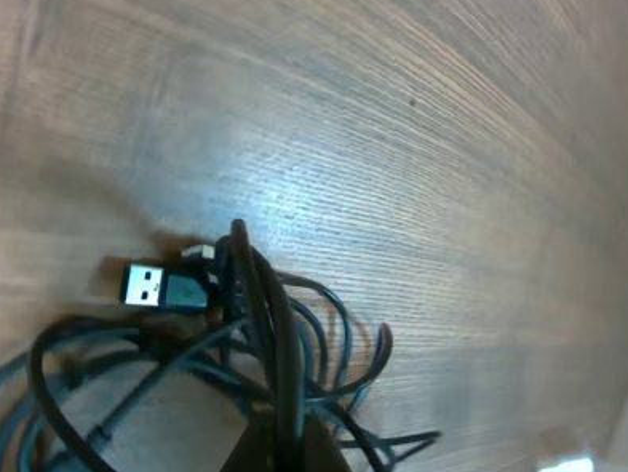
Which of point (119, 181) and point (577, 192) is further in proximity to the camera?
point (577, 192)

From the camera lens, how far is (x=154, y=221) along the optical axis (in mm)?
160

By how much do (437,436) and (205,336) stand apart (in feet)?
0.77

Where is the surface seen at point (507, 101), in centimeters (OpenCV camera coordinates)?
(10.9, -7.6, 30.0)

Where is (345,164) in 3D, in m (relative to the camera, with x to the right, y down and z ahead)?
(0.013, -0.030, 0.217)

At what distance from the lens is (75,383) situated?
15.1cm

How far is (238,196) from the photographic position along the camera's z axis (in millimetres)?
181

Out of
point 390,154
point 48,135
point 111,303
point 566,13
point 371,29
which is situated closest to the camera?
point 48,135

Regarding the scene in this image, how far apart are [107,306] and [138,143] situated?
0.05m

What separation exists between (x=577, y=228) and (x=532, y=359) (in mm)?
116

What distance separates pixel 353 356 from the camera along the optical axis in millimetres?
255

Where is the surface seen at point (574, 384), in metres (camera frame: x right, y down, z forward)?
(0.280, 0.161, 0.562)

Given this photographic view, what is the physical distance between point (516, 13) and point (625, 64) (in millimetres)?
196

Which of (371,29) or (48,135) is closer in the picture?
(48,135)

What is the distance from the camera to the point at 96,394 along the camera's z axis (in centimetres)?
15.9

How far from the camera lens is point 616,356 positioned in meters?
0.67

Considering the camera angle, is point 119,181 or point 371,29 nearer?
point 119,181

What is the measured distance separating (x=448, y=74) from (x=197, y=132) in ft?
0.46

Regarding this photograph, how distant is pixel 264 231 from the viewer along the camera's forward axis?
0.636 feet

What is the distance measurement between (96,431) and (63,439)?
1.5cm

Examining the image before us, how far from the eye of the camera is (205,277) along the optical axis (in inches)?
6.84

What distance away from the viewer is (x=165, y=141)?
15.6 cm

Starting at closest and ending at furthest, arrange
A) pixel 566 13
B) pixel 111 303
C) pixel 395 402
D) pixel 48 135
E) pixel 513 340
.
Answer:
pixel 48 135
pixel 111 303
pixel 395 402
pixel 566 13
pixel 513 340
